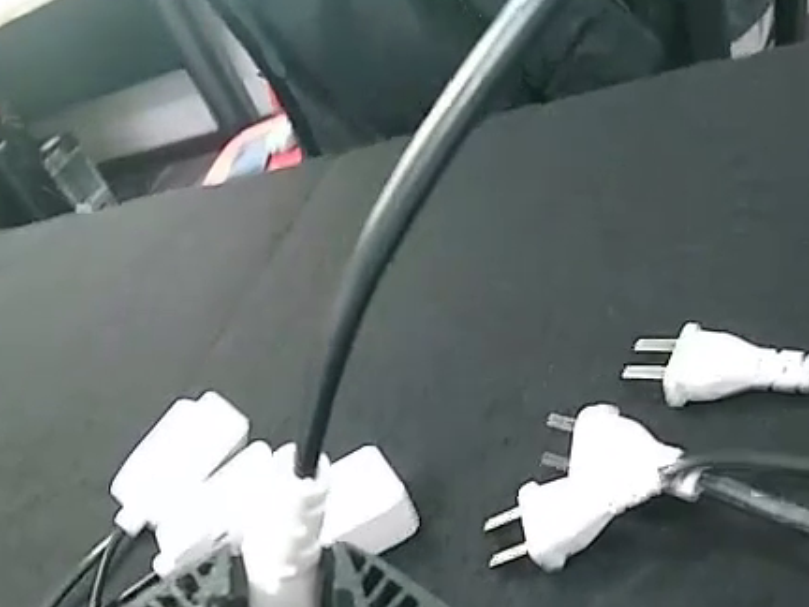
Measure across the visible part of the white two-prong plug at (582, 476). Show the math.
True size: about 5.6 cm
Edges: (485, 529), (653, 438)
Size in pixels = sqrt((653 - 485)^2 + (529 - 438)^2) = 191 px
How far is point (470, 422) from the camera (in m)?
0.287
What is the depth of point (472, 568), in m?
0.248
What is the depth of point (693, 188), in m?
0.317
